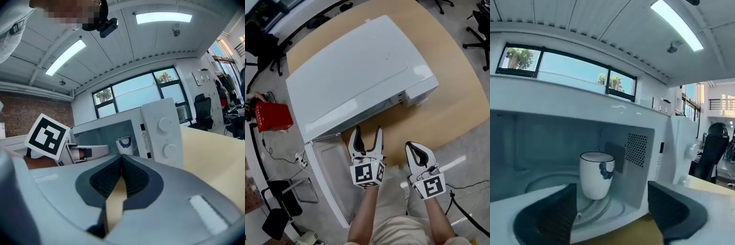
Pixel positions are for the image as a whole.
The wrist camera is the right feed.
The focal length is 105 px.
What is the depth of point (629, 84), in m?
2.895
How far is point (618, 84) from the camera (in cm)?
271.5
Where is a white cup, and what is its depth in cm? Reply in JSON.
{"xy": [595, 175], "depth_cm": 19.4}
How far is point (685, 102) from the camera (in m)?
3.899
